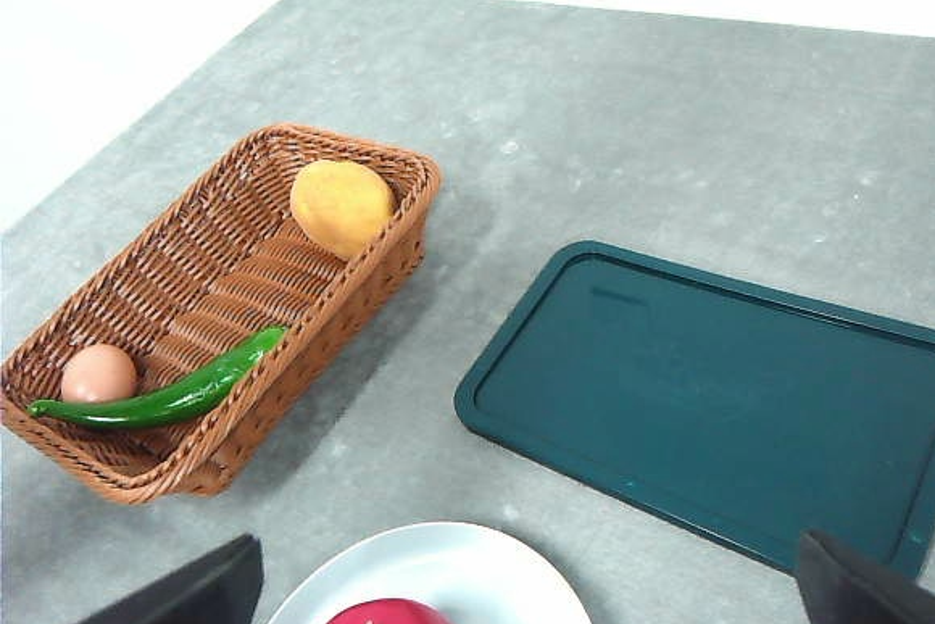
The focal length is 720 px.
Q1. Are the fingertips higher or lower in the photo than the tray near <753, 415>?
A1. lower

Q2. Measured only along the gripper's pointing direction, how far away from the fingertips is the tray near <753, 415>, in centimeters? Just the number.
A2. 26.1

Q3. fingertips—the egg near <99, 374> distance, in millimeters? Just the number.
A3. 448

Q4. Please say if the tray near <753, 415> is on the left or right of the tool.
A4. right

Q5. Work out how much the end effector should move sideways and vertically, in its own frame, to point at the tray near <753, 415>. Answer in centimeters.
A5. 12.3 right, then 9.0 down

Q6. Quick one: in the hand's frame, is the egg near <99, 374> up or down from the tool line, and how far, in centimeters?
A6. 9.5 down

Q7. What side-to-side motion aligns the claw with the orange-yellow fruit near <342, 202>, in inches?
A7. 4.9 left

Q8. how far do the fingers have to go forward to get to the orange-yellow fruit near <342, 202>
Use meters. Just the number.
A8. 0.396

